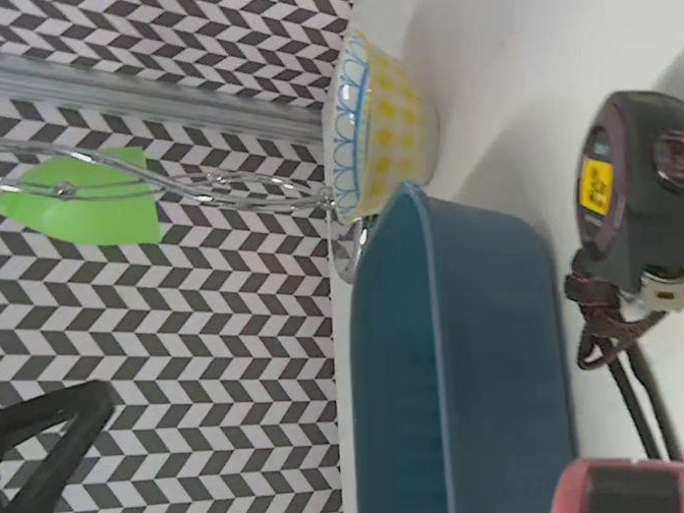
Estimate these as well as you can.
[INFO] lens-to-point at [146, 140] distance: 857 millimetres
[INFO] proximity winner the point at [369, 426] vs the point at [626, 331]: the point at [626, 331]
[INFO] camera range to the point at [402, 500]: 403 millimetres
